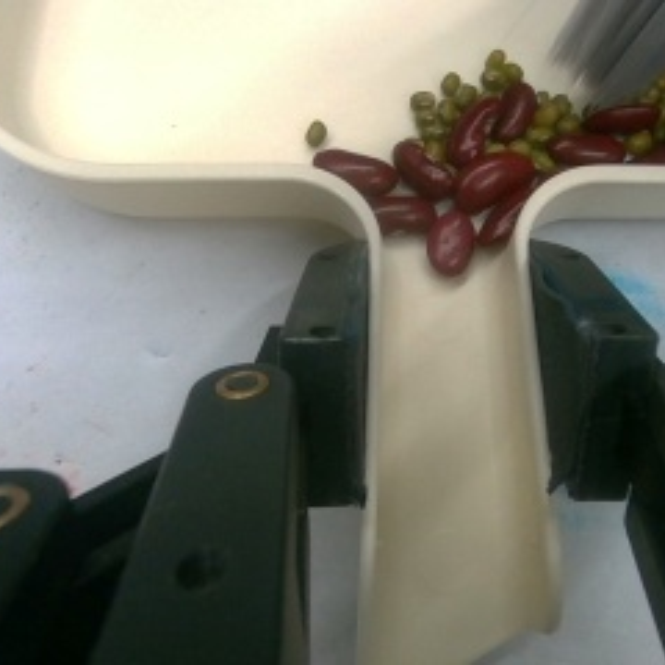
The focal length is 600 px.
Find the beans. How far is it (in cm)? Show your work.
Pixel: (491, 175)
Endpoints: (456, 202), (523, 157)
Size in the image = sqrt((523 - 456)^2 + (202 - 157)^2) = 81 px
Physical size ≈ 1.4 cm
Depth = focal length * physical size / size in the image = 600 * 1.4 / 81 = 10.4 cm
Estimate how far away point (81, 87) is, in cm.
11.2
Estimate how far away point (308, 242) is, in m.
0.12
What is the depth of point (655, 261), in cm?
12.0
